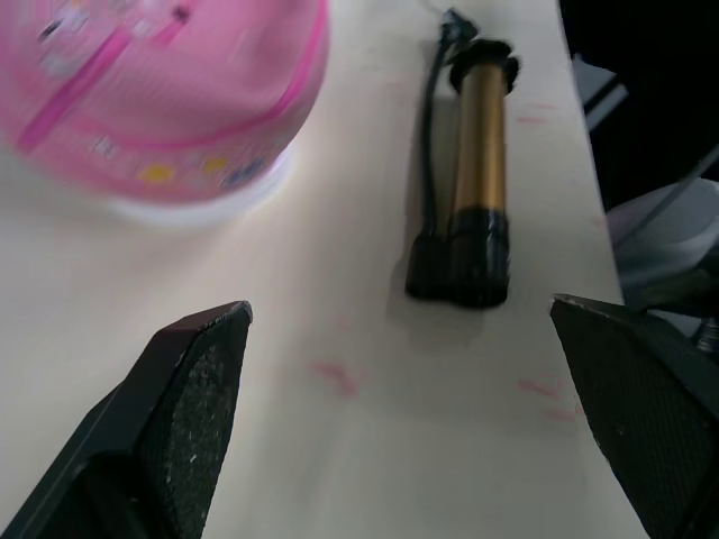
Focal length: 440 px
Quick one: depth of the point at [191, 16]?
17.7 cm
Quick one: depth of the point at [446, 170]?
25.8 cm
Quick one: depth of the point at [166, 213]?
23.7 cm
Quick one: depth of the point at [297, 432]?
16.6 cm
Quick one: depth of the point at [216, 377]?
7.9 cm
